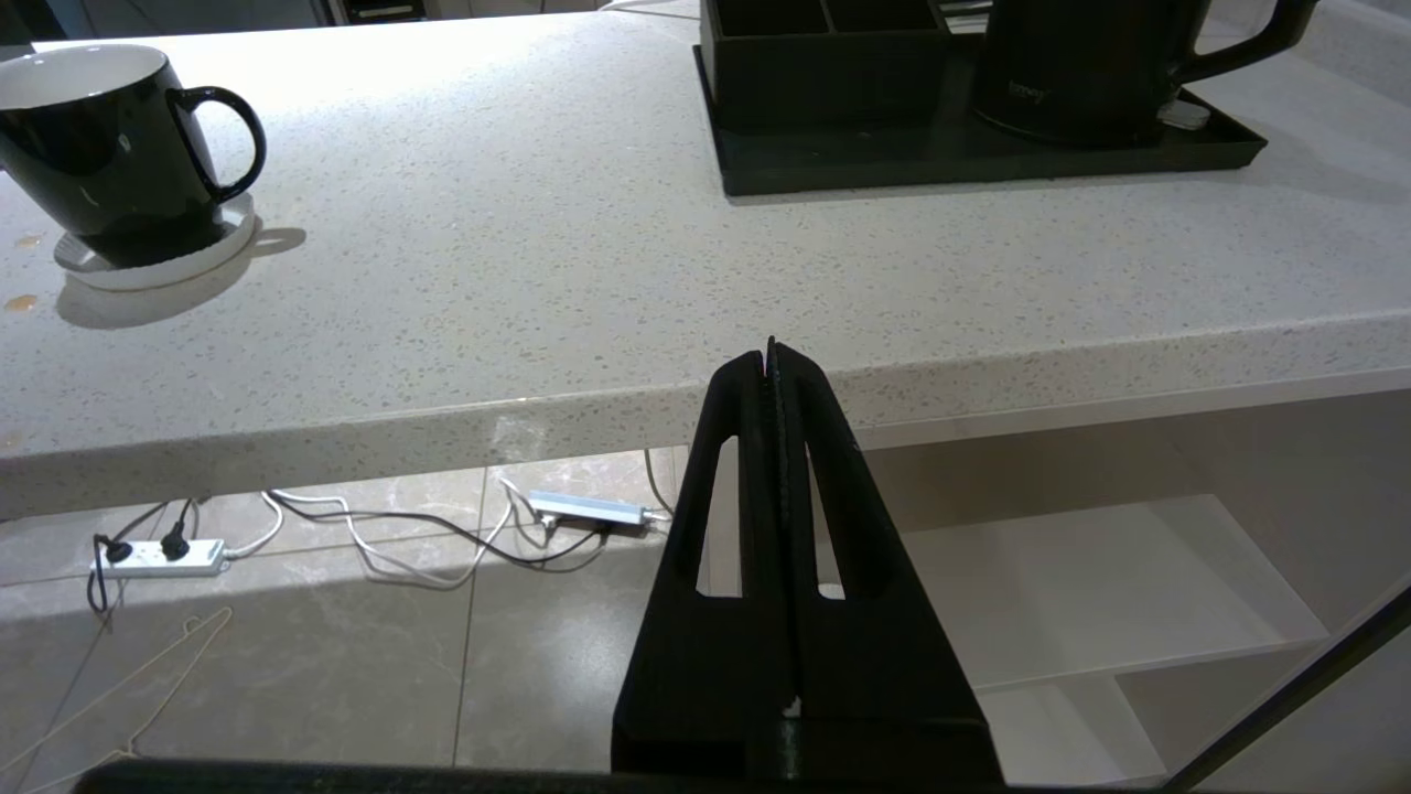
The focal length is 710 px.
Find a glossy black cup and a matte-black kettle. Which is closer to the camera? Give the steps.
Glossy black cup: at (105, 156), depth ≈ 34.1 cm
Matte-black kettle: at (1085, 67), depth ≈ 44.3 cm
Depths: 34.1 < 44.3
Answer: glossy black cup
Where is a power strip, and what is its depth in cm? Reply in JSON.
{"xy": [203, 564], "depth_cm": 129.1}
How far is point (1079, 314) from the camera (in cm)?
34.3
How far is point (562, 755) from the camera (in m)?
1.065
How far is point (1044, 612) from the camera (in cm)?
64.3
